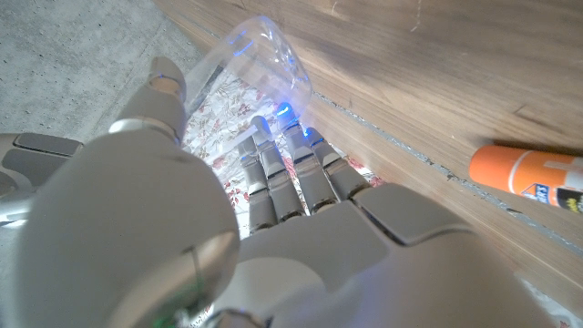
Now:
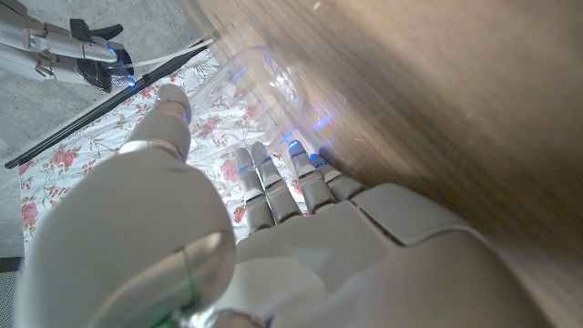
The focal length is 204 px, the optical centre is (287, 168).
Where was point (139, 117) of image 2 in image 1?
hidden
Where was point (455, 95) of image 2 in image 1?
out of view
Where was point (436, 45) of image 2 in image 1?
out of view
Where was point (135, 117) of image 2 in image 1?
hidden
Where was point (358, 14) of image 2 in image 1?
out of view
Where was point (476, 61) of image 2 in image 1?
out of view
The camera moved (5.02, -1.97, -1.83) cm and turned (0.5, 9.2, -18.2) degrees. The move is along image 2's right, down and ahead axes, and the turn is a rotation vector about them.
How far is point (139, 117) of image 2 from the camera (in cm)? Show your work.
Match in image 1: hidden, so can't triangulate
Depth by eye ≈ 75.1 cm
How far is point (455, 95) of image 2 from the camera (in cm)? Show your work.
Match in image 1: out of view, so can't triangulate
Depth by eye ≈ 5.1 cm
